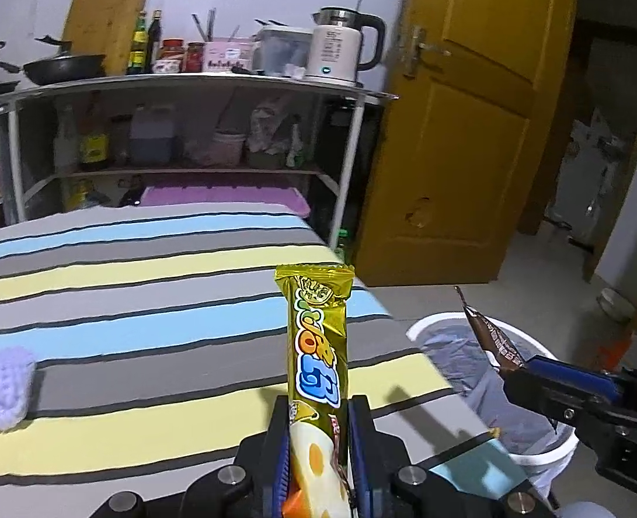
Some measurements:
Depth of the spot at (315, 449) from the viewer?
0.085 m.
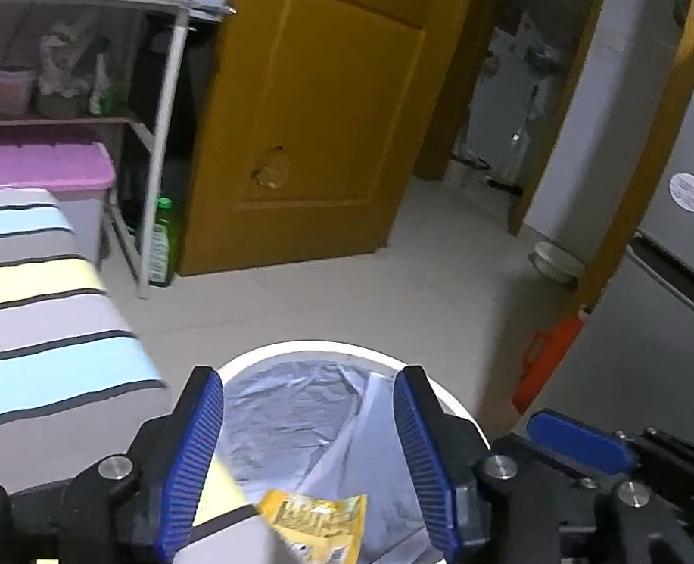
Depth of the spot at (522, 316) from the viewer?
1.729 m.
